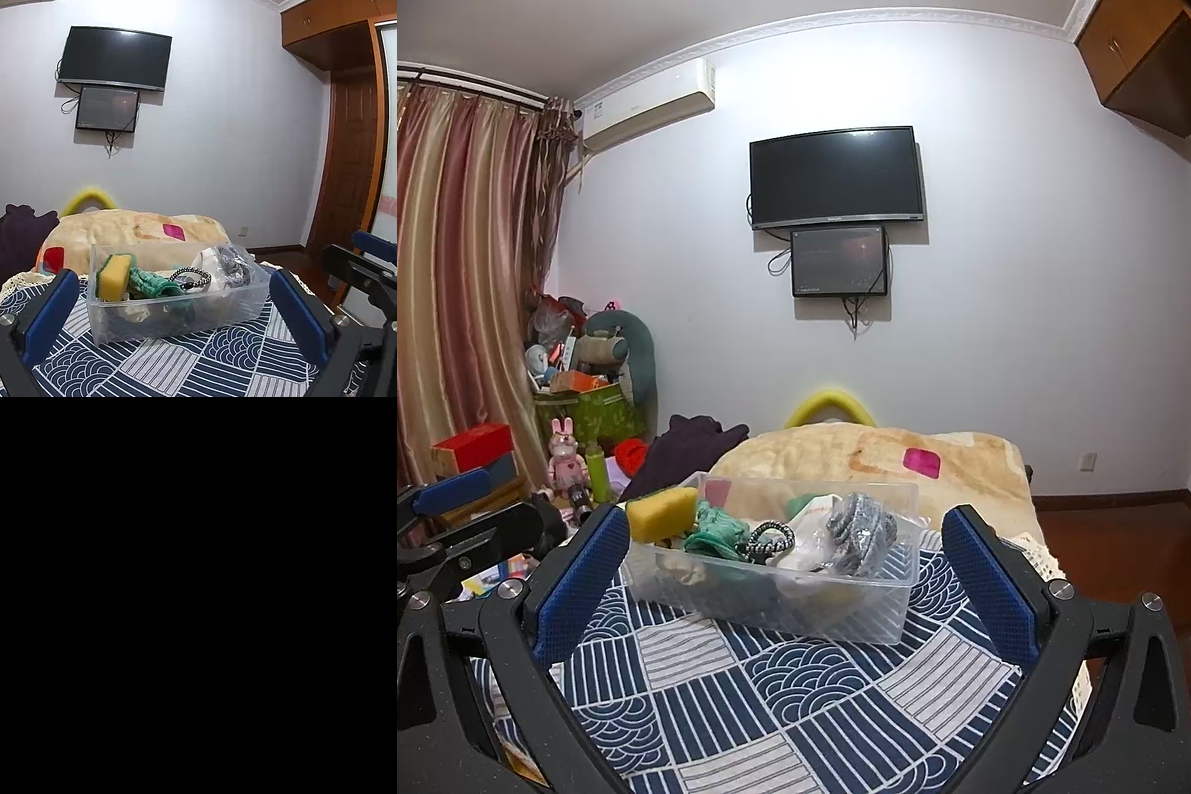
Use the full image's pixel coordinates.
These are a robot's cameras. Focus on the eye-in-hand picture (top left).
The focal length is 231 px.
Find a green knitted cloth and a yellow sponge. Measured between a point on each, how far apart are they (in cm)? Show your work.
Green knitted cloth: at (151, 282), depth ≈ 27.9 cm
Yellow sponge: at (115, 276), depth ≈ 23.7 cm
Difference across the image ≈ 4.0 cm
Depth difference = 27.9 - 23.7 = 4.2 cm
Distance = √(difference across the image² + depth difference²) = √(4.0² + 4.2²) = 5.8 cm
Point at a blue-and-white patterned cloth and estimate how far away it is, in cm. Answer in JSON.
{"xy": [160, 383], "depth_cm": 20.1}
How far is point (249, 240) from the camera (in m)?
2.069
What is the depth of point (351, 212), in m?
1.657
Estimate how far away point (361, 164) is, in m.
1.540
